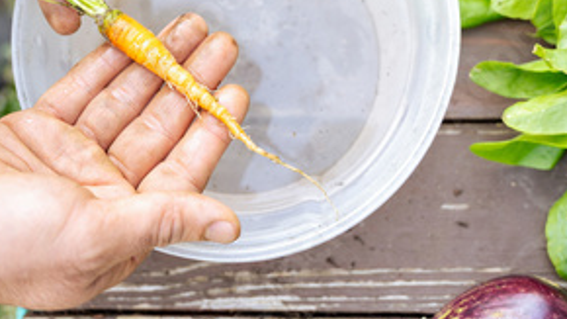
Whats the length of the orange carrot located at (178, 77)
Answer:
The longest measurement of the orange carrot located at (178, 77) is around 15.3 cm.
